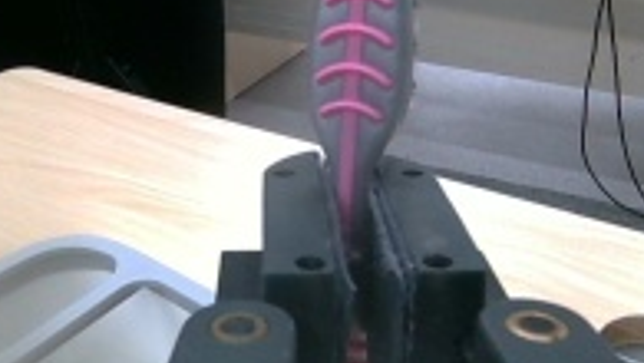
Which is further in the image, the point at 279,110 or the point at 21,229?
the point at 279,110

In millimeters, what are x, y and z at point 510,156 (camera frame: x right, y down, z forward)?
(437, -58, 1707)

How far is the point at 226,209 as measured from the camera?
42.3 centimetres

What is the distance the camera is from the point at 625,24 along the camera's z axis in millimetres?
1347

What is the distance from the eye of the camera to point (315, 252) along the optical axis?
0.082m

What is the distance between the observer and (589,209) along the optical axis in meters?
1.544

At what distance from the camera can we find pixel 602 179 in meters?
1.582

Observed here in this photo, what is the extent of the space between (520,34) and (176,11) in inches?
27.84

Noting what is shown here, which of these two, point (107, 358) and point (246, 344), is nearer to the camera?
point (246, 344)

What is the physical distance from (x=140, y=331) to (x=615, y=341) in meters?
0.226

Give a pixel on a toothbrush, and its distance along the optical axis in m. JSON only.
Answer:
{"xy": [358, 37], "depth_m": 0.096}

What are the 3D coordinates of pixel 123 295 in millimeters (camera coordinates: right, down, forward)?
(-54, 31, 194)

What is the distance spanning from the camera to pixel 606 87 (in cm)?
142.4

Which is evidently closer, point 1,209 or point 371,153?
point 371,153

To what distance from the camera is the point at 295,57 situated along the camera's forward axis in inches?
88.33

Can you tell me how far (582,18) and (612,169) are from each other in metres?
0.361

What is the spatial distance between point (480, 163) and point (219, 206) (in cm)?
134.2

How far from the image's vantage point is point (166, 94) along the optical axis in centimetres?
163.3
